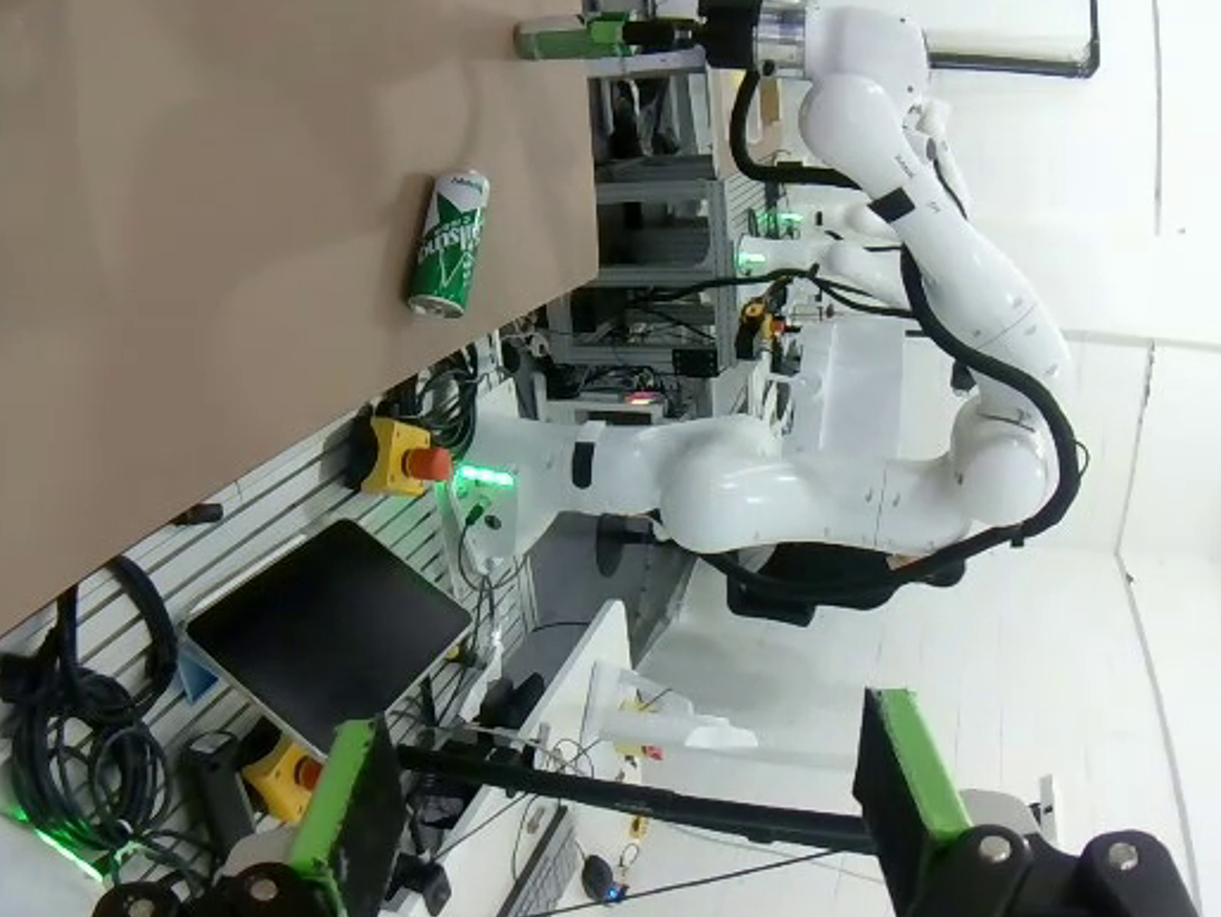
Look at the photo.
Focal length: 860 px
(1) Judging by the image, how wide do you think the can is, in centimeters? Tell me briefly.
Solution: 5.8 cm or so.
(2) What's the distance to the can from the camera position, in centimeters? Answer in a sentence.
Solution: Its depth is about 73.1 cm.
